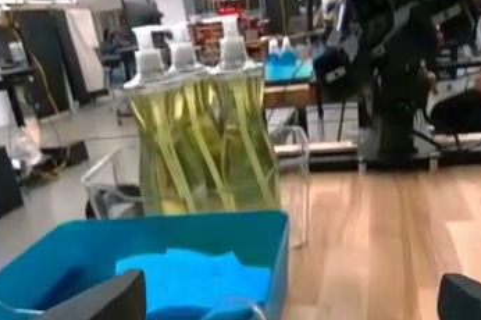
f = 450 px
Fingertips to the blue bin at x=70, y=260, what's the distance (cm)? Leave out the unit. 43.9
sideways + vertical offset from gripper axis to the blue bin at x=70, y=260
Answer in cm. 21.9 to the left, then 15.6 down
